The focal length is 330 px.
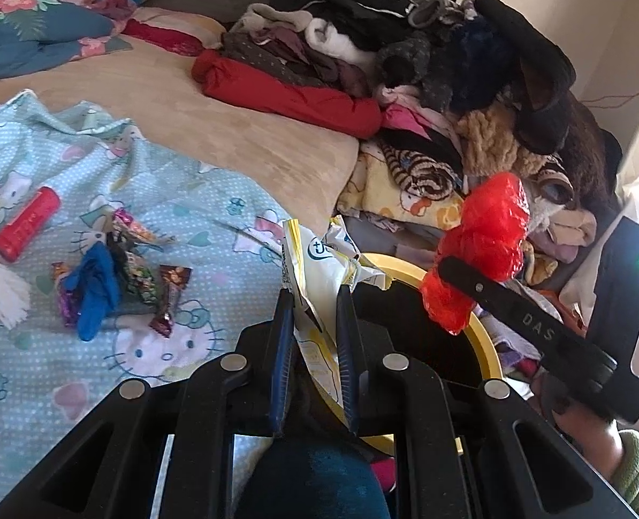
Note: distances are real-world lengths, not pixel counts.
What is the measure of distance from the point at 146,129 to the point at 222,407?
0.58 meters

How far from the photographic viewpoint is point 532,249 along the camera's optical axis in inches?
36.00

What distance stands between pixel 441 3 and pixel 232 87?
0.69 metres

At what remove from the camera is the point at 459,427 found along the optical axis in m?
0.07

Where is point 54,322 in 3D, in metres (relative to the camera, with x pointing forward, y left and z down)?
(0.206, 0.219, 0.061)

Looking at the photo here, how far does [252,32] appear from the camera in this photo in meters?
0.75

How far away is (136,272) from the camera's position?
0.853 feet

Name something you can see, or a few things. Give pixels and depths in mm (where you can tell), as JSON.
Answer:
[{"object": "Hello Kitty sheet", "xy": [16, 363]}, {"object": "yellow-rimmed black bin", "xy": [484, 347], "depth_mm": 398}, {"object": "red tube", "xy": [26, 224], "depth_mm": 229}, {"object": "blue glove", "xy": [94, 283], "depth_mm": 210}]

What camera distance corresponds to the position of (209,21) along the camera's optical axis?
1077mm

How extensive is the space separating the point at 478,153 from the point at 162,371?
869 mm

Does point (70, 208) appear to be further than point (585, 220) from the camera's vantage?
No

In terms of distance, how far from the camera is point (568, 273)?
2.898 feet

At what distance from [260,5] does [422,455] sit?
1.10 metres

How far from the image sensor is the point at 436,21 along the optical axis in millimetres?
781

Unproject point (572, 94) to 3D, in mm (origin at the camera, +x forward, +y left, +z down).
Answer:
(888, -1014, -609)

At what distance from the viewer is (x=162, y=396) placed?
7.3 cm

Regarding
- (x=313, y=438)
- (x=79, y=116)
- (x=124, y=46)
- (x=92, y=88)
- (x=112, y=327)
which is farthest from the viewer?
(x=124, y=46)

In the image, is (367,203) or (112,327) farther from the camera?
(367,203)
